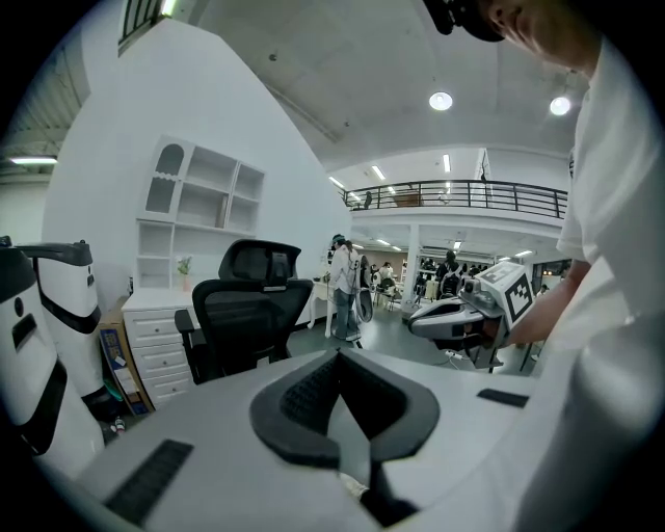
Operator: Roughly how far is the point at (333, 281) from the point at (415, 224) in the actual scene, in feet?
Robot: 10.4 feet
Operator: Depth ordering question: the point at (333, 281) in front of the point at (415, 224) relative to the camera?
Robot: Yes
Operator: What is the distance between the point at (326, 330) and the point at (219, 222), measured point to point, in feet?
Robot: 6.2 feet
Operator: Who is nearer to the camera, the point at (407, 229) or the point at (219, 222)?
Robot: The point at (219, 222)
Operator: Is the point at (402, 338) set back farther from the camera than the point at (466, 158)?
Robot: No
